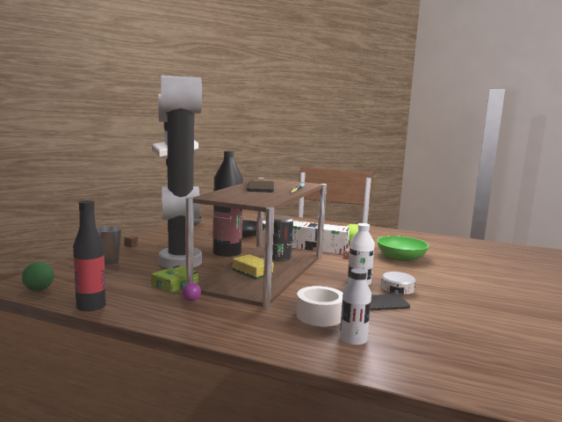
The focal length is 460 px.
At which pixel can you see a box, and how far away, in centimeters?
(171,279), 110.9 centimeters

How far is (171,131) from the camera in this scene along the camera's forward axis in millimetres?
1181

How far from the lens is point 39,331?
238.6 cm

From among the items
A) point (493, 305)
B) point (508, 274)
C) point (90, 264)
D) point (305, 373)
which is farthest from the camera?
point (508, 274)

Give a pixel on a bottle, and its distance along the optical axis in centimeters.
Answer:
[226,216], 136.9 centimeters

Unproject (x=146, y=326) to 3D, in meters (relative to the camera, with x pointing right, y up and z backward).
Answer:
(-0.270, -0.231, -0.930)

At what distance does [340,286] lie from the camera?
119.6 cm

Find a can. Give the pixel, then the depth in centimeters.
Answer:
[282, 238], 132.5 centimeters

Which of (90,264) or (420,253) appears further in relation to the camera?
(420,253)

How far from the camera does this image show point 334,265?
4.466 ft

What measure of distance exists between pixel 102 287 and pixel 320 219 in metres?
0.648

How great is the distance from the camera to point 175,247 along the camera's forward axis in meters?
1.269

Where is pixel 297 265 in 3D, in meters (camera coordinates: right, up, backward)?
(0.046, -0.153, -1.315)

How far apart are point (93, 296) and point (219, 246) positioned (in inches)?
18.41

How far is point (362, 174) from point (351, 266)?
1453 millimetres

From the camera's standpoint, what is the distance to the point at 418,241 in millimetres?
1492

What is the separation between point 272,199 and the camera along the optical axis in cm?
110.0

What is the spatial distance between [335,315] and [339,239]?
1.693 ft

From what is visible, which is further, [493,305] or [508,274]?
[508,274]

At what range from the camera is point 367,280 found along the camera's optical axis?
1205 mm
